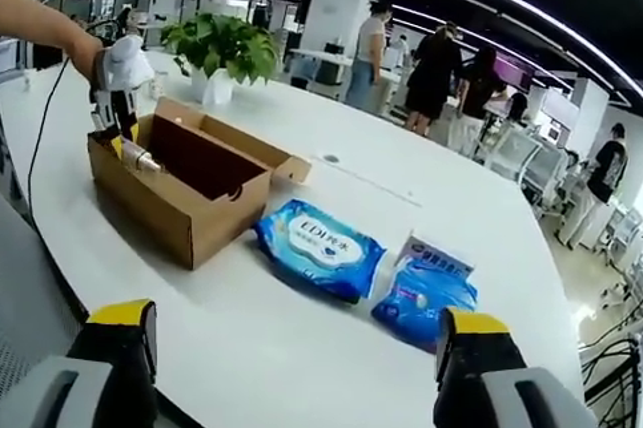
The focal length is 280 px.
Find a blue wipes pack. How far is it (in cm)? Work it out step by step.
Pixel: (305, 242)
Edge pixels: (262, 218), (372, 276)
Span in the image = sqrt((372 - 262)^2 + (276 - 218)^2) = 124 px
True span: about 16.6 cm
Distance from the camera = focal length * true span / span in the image = 280 * 16.6 / 124 = 37.5 cm
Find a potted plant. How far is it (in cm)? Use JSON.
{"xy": [228, 52], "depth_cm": 75.8}
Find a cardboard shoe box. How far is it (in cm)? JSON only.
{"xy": [216, 213], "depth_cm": 32.1}
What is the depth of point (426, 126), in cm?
278.7
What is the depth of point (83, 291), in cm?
24.4
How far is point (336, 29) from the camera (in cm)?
515.9
